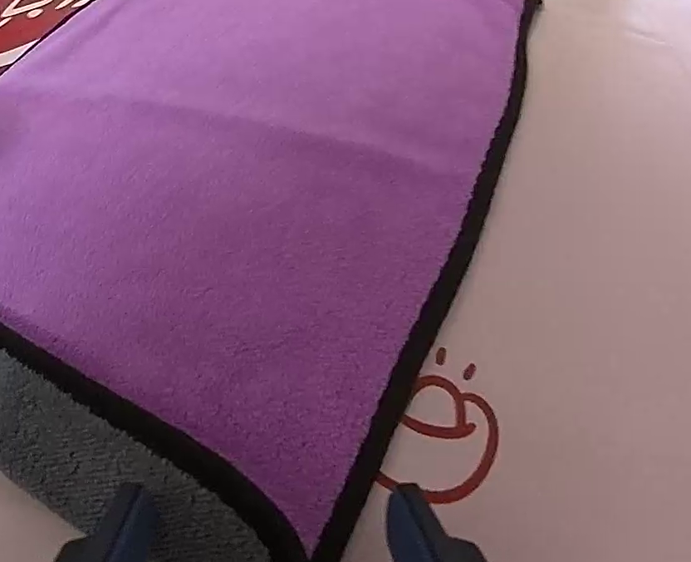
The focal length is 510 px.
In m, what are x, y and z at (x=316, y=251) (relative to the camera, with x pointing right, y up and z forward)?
(-0.009, 0.010, 0.167)

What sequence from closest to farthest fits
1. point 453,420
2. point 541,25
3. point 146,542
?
point 146,542 → point 453,420 → point 541,25

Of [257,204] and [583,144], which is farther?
[583,144]

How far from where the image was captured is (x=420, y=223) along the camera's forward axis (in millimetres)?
174

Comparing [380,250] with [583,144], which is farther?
[583,144]

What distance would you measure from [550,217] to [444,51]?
10.5 cm

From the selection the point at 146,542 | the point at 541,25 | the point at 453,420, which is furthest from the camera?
the point at 541,25

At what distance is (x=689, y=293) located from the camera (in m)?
0.167

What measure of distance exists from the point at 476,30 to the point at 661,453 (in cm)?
21.8

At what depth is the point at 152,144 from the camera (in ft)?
0.649

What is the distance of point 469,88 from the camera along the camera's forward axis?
0.710 ft

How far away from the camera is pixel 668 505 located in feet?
0.414

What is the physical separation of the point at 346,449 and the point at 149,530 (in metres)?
0.057

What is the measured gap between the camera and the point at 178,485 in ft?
0.364

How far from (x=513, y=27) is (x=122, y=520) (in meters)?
0.286

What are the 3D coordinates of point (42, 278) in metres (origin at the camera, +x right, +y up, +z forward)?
(-0.109, 0.004, 0.162)

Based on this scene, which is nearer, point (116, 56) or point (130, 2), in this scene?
point (116, 56)

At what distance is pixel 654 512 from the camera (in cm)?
12.5

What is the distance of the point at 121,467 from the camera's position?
4.51 inches

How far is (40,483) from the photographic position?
117mm

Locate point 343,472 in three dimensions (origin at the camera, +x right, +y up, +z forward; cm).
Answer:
(0.0, -5.1, 12.9)

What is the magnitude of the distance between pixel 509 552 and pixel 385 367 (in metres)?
0.065

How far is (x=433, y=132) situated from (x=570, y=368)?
106 mm
